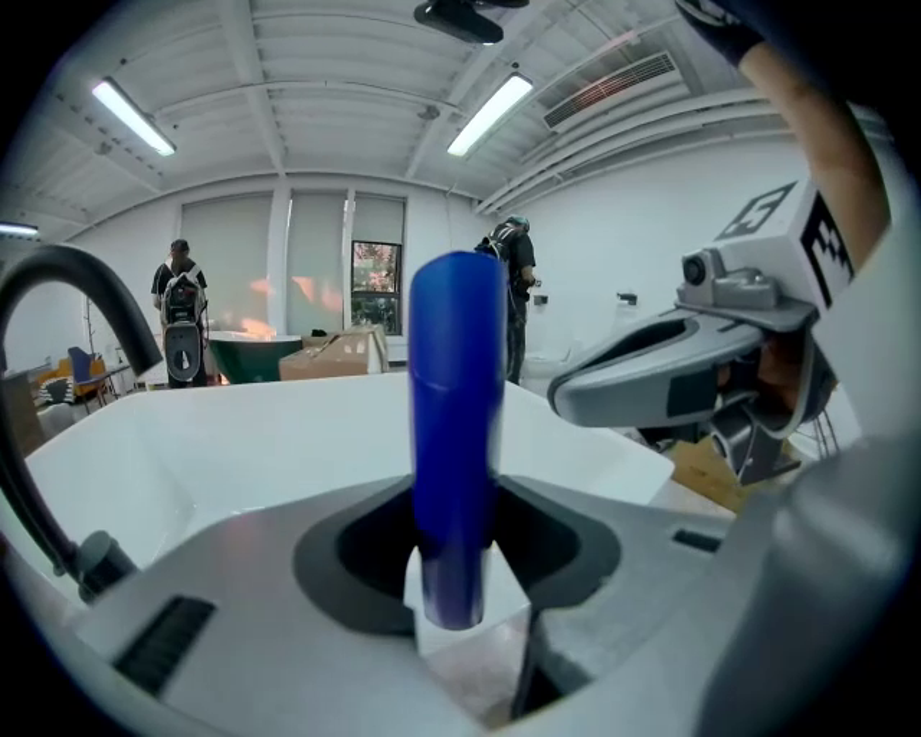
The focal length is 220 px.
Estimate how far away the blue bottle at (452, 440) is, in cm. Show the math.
Physical size ≈ 3.3 cm
Endpoints: (413, 440), (497, 440)
Size in the image = 497 − 413 = 84 px
Depth = focal length × physical size ÷ size in the image = 220 × 3.3 ÷ 84 = 8.6 cm
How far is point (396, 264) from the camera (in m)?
2.995
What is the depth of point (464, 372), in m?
0.079
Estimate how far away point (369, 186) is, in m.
2.387
